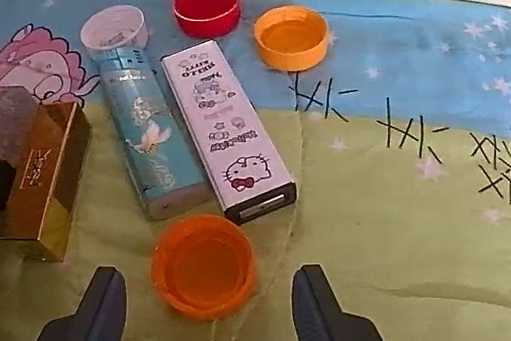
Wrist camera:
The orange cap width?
3.1 centimetres
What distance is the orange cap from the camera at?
13.7 centimetres
